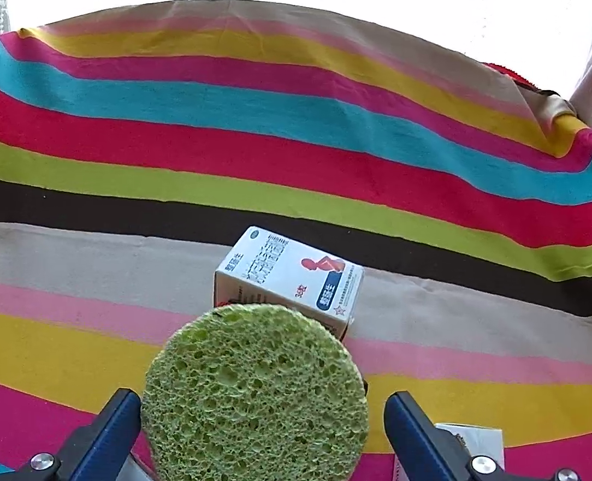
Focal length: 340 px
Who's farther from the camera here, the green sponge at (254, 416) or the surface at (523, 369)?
the surface at (523, 369)
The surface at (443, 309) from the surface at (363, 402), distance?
14.1 centimeters
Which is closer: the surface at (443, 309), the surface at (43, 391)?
the surface at (43, 391)
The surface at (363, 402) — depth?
10.2 centimeters
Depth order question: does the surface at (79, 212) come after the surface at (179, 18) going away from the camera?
nope
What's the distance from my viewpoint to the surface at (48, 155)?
25.3 centimeters
